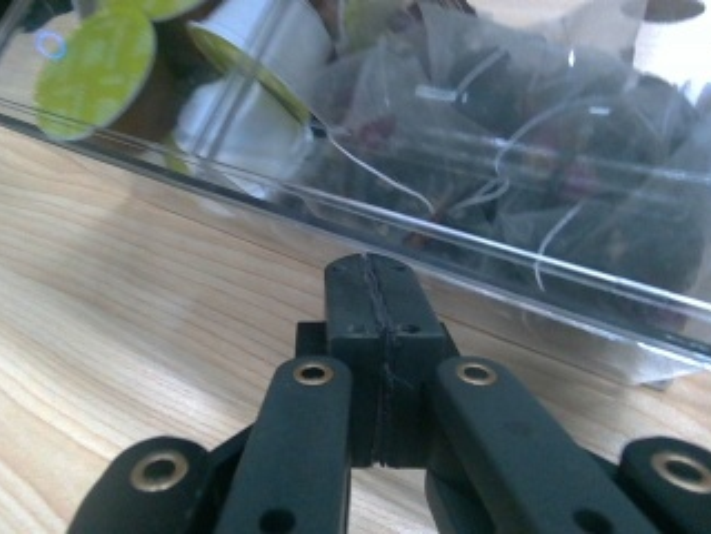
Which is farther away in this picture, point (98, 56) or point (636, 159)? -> Point (98, 56).
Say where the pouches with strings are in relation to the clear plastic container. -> inside the container
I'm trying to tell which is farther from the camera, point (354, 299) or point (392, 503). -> Point (392, 503).
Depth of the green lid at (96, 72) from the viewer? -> Approx. 15.7 centimetres.
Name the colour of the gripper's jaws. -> black
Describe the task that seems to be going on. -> The gripper seems to be reaching toward a clear container of pods and mesh bags, perhaps to pick something from it.
